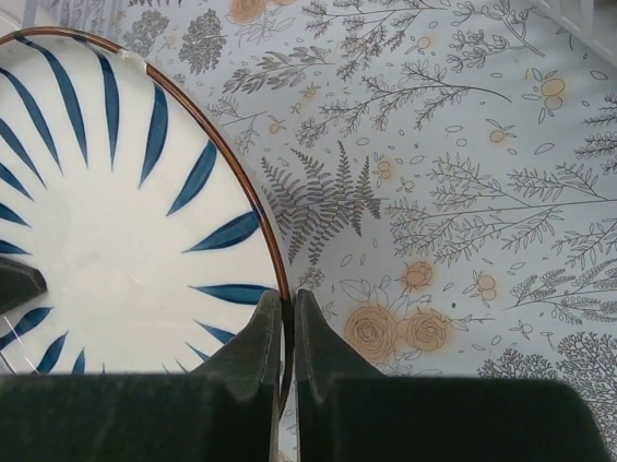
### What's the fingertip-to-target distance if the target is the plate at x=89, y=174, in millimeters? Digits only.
104

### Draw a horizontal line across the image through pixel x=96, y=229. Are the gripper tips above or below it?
below

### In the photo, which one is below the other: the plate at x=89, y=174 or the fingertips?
the fingertips

